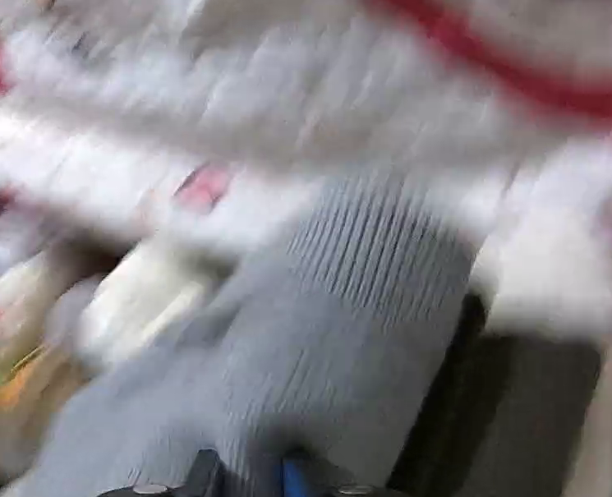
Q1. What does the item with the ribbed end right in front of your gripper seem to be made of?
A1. It seems to be made of soft knitted fabric.

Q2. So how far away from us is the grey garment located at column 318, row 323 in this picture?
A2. It's 146 mm away.

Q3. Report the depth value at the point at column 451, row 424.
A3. Roughly 176 mm.

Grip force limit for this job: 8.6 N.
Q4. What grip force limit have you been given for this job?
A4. The grip force limit is 8.6 N.

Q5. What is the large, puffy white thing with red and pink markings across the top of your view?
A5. A quilt or blanket

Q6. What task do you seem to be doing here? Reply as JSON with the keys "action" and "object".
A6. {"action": "picking up or handling", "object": "grey knitted garment"}

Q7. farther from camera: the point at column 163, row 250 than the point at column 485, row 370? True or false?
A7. True.

